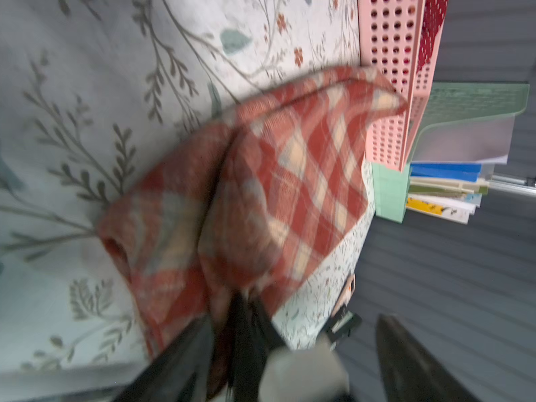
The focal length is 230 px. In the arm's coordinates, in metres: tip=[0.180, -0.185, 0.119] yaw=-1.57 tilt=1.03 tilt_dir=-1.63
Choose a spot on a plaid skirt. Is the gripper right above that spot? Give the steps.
Plaid skirt: pixel (299, 180)
Going straight down, the gripper lands at: (165, 251)
Offset right in the image ≈ 0.162 m
Offset up in the image ≈ -0.021 m (as if seen from straight overhead; perspective puts the point's pixel above the landing spot)
Image right, in the arm's axes = (cos(yaw), sin(yaw)) = (cos(-1.57), sin(-1.57)) = (0.001, -1.000)
Image up, in the arm's axes = (-sin(yaw), cos(yaw)) = (1.000, 0.001)
Move = offset right * image right + offset up * image up = 0.162 * (0.001, -1.000) + (-0.021) * (1.000, 0.001) = (-0.021, -0.162) m
Target = tip + move = (0.180, -0.185) + (-0.021, -0.162) = (0.159, -0.347) m
Length of the move = sqrt((-0.021)^2 + (-0.162)^2) = 0.163 m
Lined up (within 0.02 m)? 0.163 >= 0.02, so no
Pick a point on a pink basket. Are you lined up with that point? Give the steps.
Pink basket: pixel (394, 69)
Going straight down, the gripper lands at: (165, 251)
Offset right in the image ≈ 0.363 m
Offset up in the image ≈ 0.083 m
Image right, in the arm's axes = (cos(yaw), sin(yaw)) = (cos(-1.57), sin(-1.57)) = (0.001, -1.000)
Image up, in the arm's axes = (-sin(yaw), cos(yaw)) = (1.000, 0.001)
Move = offset right * image right + offset up * image up = 0.363 * (0.001, -1.000) + 0.083 * (1.000, 0.001) = (0.083, -0.363) m
Target = tip + move = (0.180, -0.185) + (0.083, -0.363) = (0.263, -0.548) m
Length of the move = sqrt(0.083^2 + (-0.363)^2) = 0.372 m
Lined up (within 0.02 m)? 0.372 >= 0.02, so no
